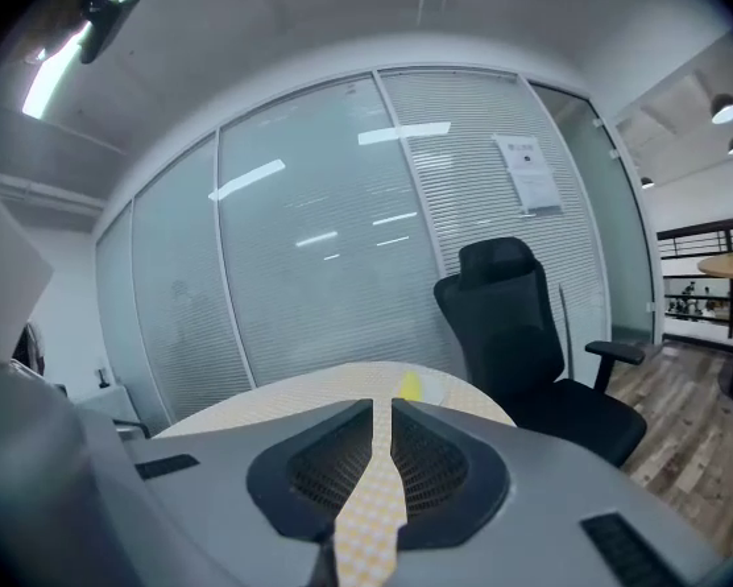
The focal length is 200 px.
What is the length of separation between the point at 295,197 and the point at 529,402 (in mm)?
1413

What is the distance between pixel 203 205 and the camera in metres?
0.99

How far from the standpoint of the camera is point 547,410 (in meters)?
0.50

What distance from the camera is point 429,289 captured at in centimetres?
88.2

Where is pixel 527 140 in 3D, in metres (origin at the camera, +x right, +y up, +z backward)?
(0.933, 0.926, -0.805)

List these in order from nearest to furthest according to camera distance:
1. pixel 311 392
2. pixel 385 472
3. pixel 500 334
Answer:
1. pixel 385 472
2. pixel 311 392
3. pixel 500 334

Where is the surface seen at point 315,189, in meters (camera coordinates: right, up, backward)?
(-0.256, 0.520, -0.929)

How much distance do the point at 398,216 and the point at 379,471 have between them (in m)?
0.92

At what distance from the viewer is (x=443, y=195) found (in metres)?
0.87

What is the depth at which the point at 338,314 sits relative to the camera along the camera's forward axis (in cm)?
92.4

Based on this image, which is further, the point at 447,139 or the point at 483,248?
the point at 447,139

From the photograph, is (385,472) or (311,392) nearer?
(385,472)

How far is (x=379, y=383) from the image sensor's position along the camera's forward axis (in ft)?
1.87

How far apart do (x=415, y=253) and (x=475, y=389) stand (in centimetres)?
64.2

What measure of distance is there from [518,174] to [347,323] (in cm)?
119.8

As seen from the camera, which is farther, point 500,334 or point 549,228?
point 549,228

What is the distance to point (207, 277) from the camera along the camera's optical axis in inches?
38.90

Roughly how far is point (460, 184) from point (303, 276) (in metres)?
0.89

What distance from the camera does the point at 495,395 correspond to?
0.67 meters

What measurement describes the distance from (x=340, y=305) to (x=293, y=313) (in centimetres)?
24.2

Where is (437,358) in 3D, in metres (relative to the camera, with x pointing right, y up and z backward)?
(0.336, -0.308, -0.888)

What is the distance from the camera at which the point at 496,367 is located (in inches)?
26.45

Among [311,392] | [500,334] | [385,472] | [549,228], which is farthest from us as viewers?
[549,228]
